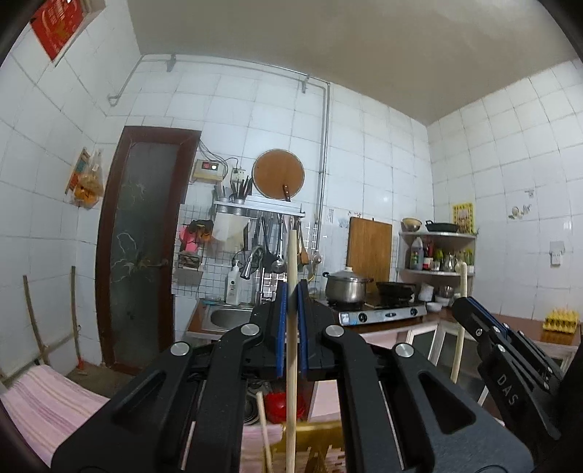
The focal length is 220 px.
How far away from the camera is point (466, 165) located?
162.6 centimetres

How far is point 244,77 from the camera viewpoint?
152.7 cm

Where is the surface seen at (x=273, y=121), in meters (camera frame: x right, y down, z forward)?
(-0.134, -0.849, 1.578)

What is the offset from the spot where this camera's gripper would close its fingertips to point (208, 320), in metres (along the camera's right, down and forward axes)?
(-0.401, 0.391, 0.848)

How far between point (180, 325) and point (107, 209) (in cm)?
97.0

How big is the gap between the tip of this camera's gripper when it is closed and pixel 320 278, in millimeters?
1474

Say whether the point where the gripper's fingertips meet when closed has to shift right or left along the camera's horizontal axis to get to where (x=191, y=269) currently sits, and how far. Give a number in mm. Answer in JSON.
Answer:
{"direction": "left", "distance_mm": 566}

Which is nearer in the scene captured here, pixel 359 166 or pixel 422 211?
pixel 359 166

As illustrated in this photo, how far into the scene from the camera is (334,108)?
175.1cm

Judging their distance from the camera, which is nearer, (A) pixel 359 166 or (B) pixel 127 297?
(B) pixel 127 297

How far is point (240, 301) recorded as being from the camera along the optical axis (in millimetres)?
1385

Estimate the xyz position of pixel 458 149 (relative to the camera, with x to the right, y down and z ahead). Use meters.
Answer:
(1.702, -0.836, 1.705)

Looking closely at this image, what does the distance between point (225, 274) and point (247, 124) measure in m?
1.087

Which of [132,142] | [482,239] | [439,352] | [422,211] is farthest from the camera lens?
[422,211]

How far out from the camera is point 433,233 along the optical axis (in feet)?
5.255

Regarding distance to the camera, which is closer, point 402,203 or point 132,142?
point 132,142

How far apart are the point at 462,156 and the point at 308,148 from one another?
5.148 ft

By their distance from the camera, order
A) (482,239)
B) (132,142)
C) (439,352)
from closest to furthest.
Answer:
(439,352), (132,142), (482,239)

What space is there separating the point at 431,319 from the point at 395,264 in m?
0.665

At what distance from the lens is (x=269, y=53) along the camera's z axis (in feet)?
4.715

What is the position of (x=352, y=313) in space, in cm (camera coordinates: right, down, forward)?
(32.2, 43.1, 110.1)

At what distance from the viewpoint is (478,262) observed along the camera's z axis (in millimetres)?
1440

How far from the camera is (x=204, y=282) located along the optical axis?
1.362m

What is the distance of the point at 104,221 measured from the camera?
3.885 feet

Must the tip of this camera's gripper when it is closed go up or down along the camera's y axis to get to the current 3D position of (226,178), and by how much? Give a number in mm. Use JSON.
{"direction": "up", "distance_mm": 388}

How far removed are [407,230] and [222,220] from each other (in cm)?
155.0

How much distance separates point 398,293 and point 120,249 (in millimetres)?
1911
